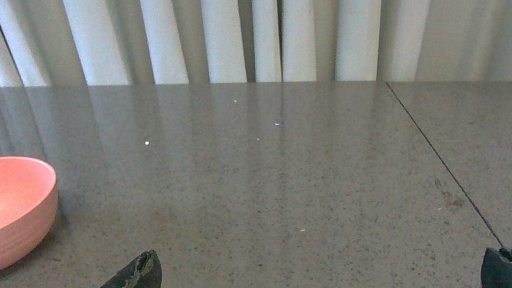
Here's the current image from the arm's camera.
1. Operator check: the bowl at (7, 194) left or right of TCP?
Left.
2. how far till the fingertips are even with the bowl at (7, 194)
235 mm.
